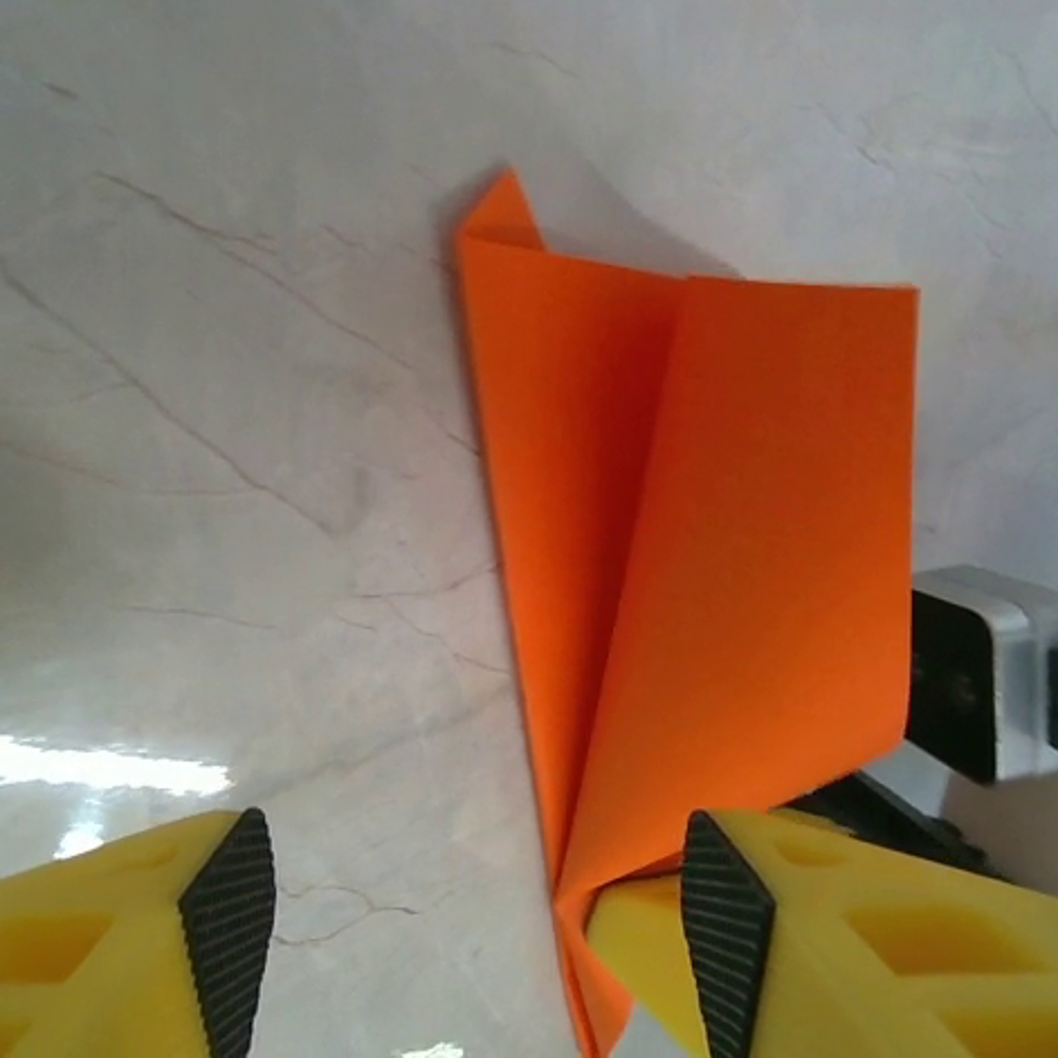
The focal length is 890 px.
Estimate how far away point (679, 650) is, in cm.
15.9
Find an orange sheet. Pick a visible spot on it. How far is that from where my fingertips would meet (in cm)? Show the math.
Where the fingertips would meet: at (475, 855), depth ≈ 9.3 cm
Orange sheet: at (697, 439), depth ≈ 14.6 cm
Ahead = object depth - fingertip depth = 14.6 - 9.3 = 5.3 cm
Right of the fingertips ≈ 3.7 cm
Down from the fingertips ≈ -4.9 cm
Total distance = √(ahead² + right² + down²) = √(5.3² + 3.7² + (-4.9)²) = 8.1 cm
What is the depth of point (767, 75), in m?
0.160
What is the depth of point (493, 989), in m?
0.195
